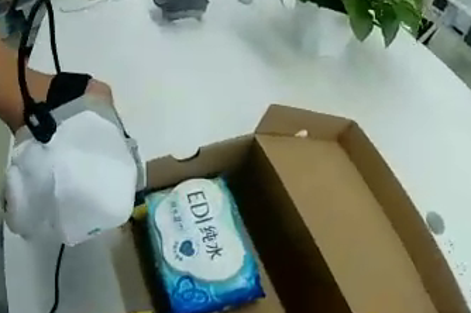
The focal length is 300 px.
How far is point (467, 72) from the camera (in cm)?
233.3
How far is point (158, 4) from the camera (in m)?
0.602
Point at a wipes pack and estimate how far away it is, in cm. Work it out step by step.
Pixel: (205, 262)
Edges: (155, 260), (245, 234)
Apparent span = sqrt((245 - 155)**2 + (260 - 234)**2) = 94 px
True span ~ 8.8 cm
Depth = focal length * true span / apparent span = 300 * 8.8 / 94 = 28.1 cm
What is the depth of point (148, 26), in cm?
61.6
